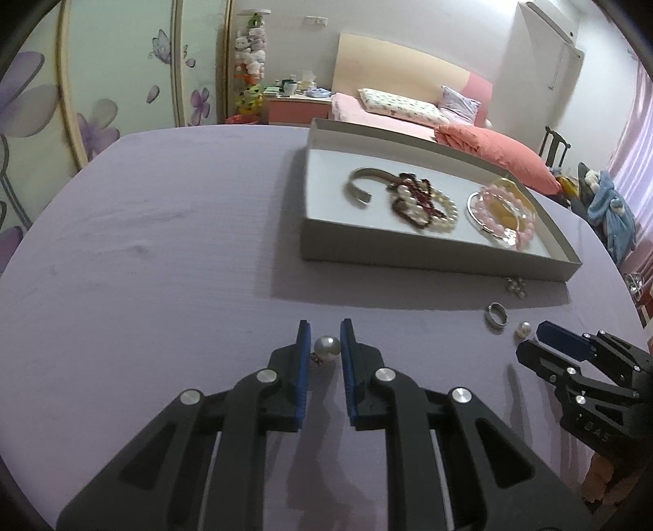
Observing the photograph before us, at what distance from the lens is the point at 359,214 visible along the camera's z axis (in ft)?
0.683

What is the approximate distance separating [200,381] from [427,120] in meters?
1.914

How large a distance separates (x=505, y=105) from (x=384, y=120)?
1613mm

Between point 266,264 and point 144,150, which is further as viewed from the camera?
point 144,150

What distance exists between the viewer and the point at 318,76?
1.614 meters

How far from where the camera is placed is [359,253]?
6.39 inches

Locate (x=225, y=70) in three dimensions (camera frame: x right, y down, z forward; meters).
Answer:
(-0.788, -1.539, 1.408)

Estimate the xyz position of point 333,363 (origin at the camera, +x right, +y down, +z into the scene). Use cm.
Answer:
(0.4, 5.1, 12.6)

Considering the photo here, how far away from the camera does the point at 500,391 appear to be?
120 mm

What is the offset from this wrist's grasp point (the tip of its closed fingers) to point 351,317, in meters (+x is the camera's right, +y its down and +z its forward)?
(0.015, -0.005, 0.015)

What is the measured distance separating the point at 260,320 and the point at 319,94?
1.924 meters

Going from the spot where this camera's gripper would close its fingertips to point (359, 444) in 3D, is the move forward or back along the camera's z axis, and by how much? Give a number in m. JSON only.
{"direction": "back", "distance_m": 0.032}

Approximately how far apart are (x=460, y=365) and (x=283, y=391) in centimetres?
11.8

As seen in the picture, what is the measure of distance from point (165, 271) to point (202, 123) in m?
1.729

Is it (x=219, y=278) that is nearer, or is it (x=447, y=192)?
(x=219, y=278)

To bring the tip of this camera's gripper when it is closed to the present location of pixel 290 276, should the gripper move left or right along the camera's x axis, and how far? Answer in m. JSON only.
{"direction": "left", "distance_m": 0.022}

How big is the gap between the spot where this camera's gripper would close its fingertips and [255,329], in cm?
3.9

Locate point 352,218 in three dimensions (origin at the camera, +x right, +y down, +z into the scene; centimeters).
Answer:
(2.2, -3.9, 20.3)

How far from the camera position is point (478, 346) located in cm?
14.2

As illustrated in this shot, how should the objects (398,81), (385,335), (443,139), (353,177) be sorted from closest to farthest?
1. (385,335)
2. (353,177)
3. (443,139)
4. (398,81)

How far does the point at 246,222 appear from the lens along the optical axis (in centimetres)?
18.6

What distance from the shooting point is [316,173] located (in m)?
0.242

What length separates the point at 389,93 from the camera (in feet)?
5.482

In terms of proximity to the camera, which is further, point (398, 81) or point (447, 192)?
point (398, 81)

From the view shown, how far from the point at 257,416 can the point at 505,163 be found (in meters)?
1.387

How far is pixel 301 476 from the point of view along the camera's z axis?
0.085 meters

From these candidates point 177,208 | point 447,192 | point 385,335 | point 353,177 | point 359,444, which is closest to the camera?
point 359,444
